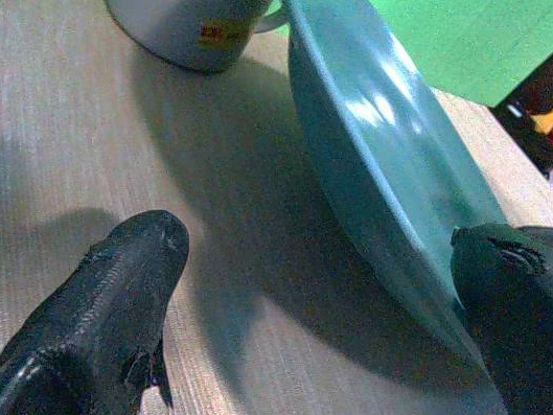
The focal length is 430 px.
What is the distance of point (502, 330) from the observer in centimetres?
7.8

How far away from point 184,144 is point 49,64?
0.07 metres

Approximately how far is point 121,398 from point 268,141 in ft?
0.55

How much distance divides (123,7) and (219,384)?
18.1 centimetres

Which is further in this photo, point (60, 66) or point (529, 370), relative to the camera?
point (60, 66)

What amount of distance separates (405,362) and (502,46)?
1.370ft

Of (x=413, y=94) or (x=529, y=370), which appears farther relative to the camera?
(x=413, y=94)

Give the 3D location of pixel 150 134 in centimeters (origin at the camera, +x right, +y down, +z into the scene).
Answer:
(-5.4, -3.1, 18.1)

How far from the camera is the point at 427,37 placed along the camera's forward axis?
0.40 meters

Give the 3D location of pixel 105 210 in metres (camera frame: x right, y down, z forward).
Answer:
(-0.058, 0.001, 0.145)

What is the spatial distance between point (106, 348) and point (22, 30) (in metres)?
0.17

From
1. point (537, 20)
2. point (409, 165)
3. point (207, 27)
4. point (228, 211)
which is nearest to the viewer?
point (228, 211)

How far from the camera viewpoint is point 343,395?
0.483 feet

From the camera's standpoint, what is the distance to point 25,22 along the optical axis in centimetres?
18.7

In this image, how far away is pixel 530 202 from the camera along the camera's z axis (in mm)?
396

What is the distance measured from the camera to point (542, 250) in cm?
7.8

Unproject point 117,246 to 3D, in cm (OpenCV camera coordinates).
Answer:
(-2.9, 0.7, 7.8)

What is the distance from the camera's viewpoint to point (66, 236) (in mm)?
132

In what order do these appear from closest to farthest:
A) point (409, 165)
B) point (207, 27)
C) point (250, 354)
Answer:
point (250, 354)
point (207, 27)
point (409, 165)

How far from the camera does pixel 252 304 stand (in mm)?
151

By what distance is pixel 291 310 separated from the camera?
0.518 feet

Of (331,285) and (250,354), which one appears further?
(331,285)

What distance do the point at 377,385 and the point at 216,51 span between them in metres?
0.17
